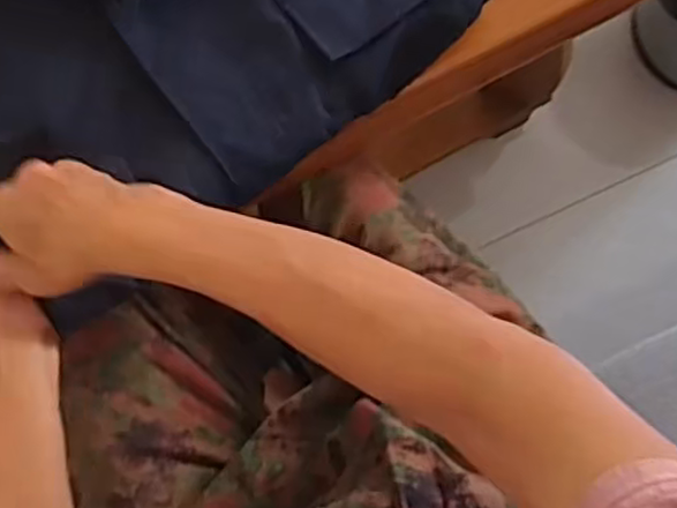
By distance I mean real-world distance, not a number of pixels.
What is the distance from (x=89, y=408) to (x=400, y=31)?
0.33m

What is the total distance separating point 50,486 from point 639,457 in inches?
11.78

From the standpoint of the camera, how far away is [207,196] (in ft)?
1.66

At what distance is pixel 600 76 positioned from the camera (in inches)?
44.27

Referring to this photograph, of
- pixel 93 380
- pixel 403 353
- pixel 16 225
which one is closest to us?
pixel 403 353

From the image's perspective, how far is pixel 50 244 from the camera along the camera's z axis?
0.40 metres

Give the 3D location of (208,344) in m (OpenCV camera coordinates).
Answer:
(-0.100, 0.070, 0.626)

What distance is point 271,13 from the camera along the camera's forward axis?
51.9cm

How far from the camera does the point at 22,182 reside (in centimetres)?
42.7

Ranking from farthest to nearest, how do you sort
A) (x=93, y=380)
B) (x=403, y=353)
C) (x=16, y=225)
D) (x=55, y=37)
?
(x=93, y=380) > (x=55, y=37) > (x=16, y=225) > (x=403, y=353)

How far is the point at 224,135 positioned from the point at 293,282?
0.19 m

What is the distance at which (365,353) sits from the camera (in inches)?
13.40

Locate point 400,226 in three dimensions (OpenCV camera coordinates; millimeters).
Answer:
(46, -20, 581)

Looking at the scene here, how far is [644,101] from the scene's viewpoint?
1101 mm

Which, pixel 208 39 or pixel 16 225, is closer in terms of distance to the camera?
pixel 16 225

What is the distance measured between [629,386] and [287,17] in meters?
0.37

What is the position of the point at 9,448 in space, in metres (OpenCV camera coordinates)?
(-0.168, 0.100, 0.422)

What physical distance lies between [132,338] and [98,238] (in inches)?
9.01

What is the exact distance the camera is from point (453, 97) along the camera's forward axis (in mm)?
597

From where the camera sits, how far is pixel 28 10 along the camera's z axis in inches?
20.26

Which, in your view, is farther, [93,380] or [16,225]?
[93,380]

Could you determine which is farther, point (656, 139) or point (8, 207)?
point (656, 139)

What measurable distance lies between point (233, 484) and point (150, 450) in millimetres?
67
